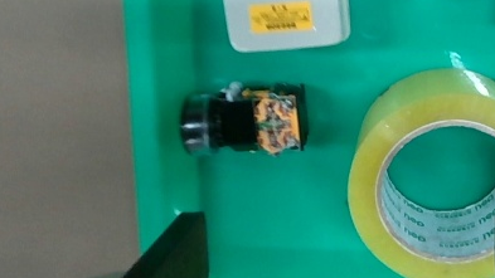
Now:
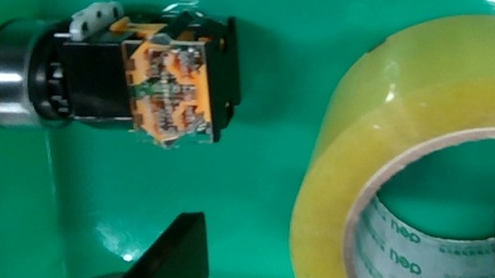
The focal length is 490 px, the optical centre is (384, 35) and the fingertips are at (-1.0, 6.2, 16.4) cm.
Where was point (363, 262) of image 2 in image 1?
[388, 211]
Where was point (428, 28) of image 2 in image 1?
[411, 78]
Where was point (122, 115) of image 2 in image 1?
[251, 140]
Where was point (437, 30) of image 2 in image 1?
[415, 79]
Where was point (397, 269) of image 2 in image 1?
[409, 222]
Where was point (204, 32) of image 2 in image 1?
[291, 91]
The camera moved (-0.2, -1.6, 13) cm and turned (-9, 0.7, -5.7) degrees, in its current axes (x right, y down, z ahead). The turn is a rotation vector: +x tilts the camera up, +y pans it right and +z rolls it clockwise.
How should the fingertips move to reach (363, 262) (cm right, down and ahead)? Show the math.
In image 1: (388, 211)
Lens distortion: small
Corrected for the turn = (388, 211) rotated by (9, -0.7, 5.7) degrees = (369, 127)
Parallax in y = 127 − 262 = -135 px
Pixels from centre = 127 − 35 = 92 px
Depth = (focal length × move down − pixels from centre × move ahead) ÷ parallax = (490 × (-1.6) − 92 × 13) ÷ (-135) = (-784 − 1196) ÷ (-135) = -1980 ÷ (-135) = 14.7 cm
Right of the camera = (x − centre x) × depth ÷ focal length = (363 − 384) × 14.7 ÷ 490 = -0.6 cm
Down from the camera = (y − centre y) × depth ÷ focal length = (262 − 35) × 14.7 ÷ 490 = 6.8 cm
From the fingertips = (right, down, depth) − fingertips = (-0.6, 6.8, 14.7) − (-1.0, 6.2, 16.4) = (0.4, 0.6, -1.7) cm
Is that point where the fingertips would close? yes
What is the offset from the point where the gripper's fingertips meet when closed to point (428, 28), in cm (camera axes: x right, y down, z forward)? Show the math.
In image 1: (411, 78)
Lens distortion: small
Corrected for the turn = (411, 78) rotated by (9, -0.7, 5.7) degrees = (404, 3)
Parallax in y = 3 − 28 = -25 px
Pixels from centre = 3 − 35 = -32 px
Depth = (focal length × move down − pixels from centre × move ahead) ÷ parallax = (490 × (-1.6) − (-32) × 13) ÷ (-25) = (-784 − (-416)) ÷ (-25) = -368 ÷ (-25) = 14.7 cm
Right of the camera = (x − centre x) × depth ÷ focal length = (428 − 384) × 14.7 ÷ 490 = 1.3 cm
Down from the camera = (y − centre y) × depth ÷ focal length = (28 − 35) × 14.7 ÷ 490 = -0.2 cm
From the fingertips = (right, down, depth) − fingertips = (1.3, -0.2, 14.7) − (-1.0, 6.2, 16.4) = (2.3, -6.4, -1.7) cm
Is that point where the fingertips would close? no
